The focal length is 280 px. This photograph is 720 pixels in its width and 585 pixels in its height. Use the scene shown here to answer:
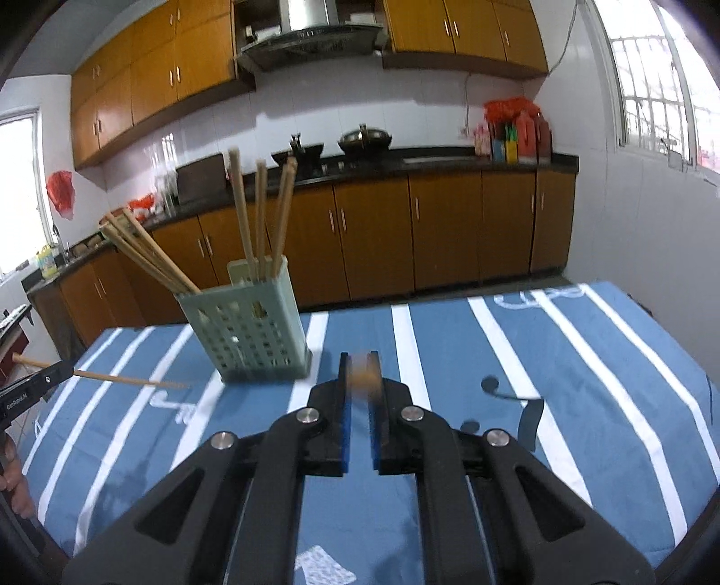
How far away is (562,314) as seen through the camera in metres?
0.371

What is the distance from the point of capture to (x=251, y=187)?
1.534 m

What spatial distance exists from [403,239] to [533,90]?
1.644 metres

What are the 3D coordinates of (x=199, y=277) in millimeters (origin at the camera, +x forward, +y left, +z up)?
(1466, 959, 96)

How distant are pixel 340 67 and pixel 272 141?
2.352 feet

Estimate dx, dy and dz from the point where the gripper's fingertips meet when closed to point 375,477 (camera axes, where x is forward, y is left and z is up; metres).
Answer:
(0.082, -0.013, -0.130)

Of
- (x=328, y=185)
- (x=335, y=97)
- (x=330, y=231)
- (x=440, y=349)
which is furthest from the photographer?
(x=335, y=97)

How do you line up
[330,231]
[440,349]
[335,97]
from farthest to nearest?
1. [335,97]
2. [330,231]
3. [440,349]

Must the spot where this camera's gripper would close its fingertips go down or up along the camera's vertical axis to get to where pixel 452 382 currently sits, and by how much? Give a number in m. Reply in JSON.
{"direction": "down", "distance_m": 0.068}

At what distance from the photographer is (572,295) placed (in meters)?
0.411

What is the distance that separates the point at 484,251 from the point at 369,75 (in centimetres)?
140.4

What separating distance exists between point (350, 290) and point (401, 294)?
300mm

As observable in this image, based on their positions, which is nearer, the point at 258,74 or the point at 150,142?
the point at 258,74

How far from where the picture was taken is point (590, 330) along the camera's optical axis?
1.056 ft

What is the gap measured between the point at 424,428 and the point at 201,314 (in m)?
0.285

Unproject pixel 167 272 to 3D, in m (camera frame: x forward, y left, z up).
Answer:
(0.238, 0.199, 0.021)

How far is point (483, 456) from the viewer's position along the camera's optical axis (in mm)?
64

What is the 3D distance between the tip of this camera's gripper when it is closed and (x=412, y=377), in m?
0.209

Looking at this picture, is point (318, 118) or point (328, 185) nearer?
point (328, 185)

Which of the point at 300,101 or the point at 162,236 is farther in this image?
the point at 300,101

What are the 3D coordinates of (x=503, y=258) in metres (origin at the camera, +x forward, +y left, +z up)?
(1.533, -0.892, 0.212)

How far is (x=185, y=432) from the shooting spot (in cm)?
25.9

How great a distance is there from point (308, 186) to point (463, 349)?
118.3 cm

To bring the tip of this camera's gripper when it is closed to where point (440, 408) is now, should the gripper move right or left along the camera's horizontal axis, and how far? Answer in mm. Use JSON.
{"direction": "right", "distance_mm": 86}

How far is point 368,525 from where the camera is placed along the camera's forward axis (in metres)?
0.169

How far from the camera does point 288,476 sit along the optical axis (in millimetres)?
55

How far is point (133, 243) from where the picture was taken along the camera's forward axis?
0.199 m
